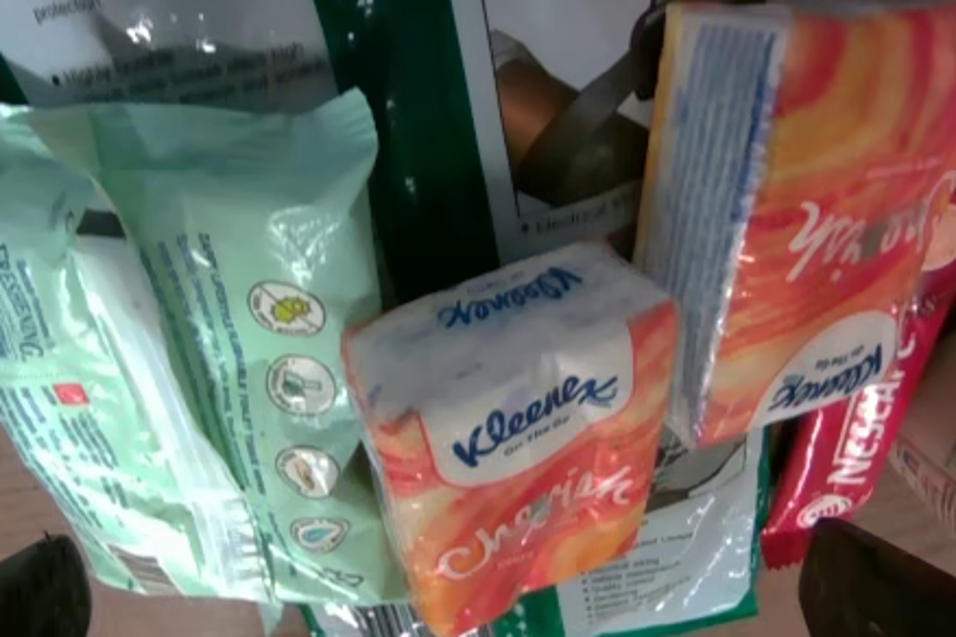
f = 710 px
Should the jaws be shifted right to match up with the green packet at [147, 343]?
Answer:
No.
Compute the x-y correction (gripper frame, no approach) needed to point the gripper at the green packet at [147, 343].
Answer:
4.6 cm left; 2.2 cm up.
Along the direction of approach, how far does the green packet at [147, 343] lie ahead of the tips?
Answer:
Around 3.2 cm.
